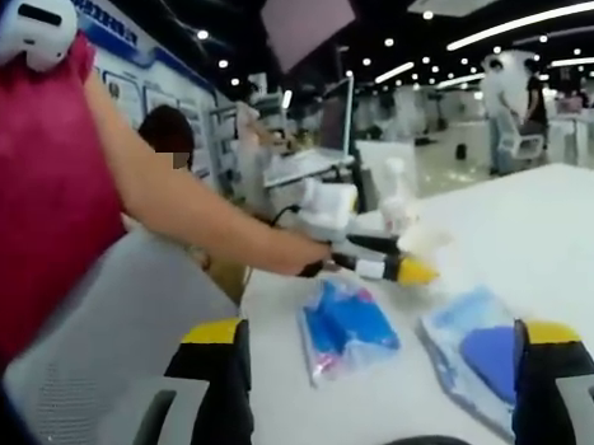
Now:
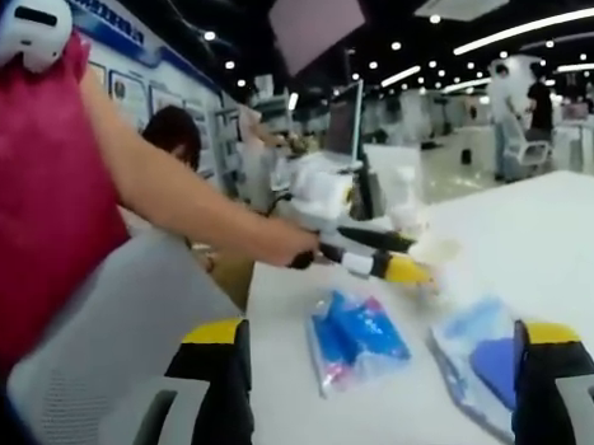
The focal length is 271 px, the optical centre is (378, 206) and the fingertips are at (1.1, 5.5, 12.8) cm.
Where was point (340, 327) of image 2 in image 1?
[330, 317]
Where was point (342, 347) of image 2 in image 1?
[332, 337]
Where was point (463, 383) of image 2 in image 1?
[453, 372]
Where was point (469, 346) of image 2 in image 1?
[459, 335]
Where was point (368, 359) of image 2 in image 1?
[357, 347]
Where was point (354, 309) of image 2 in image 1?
[345, 300]
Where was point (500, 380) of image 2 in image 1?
[491, 370]
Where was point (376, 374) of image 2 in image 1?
[366, 363]
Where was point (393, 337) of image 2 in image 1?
[384, 327]
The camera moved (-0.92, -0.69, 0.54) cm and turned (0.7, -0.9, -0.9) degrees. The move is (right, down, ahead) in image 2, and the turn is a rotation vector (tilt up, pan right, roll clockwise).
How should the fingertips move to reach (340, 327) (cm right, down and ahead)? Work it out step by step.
In image 1: (330, 317)
Lens distortion: small
Without the rotation = (330, 317) rotated by (-0.7, 0.9, 0.9) degrees = (332, 320)
Shift in x = 332 - 340 = -8 px, too small to triangulate
Estimated depth: about 29.4 cm
Right of the camera: about -4.4 cm
Down from the camera: about 14.3 cm
From the fingertips = (right, down, depth) - fingertips = (-4.4, 14.3, 29.4) - (1.1, 5.5, 12.8) = (-5.5, 8.8, 16.6) cm
Would the fingertips close on that exact spot? no
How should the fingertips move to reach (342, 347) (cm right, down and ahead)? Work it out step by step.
In image 1: (332, 337)
Lens distortion: too large to triangulate
Estimated depth: about 27.6 cm
Right of the camera: about -4.0 cm
Down from the camera: about 16.1 cm
From the fingertips = (right, down, depth) - fingertips = (-4.0, 16.1, 27.6) - (1.1, 5.5, 12.8) = (-5.1, 10.6, 14.8) cm
Would the fingertips close on that exact spot? no
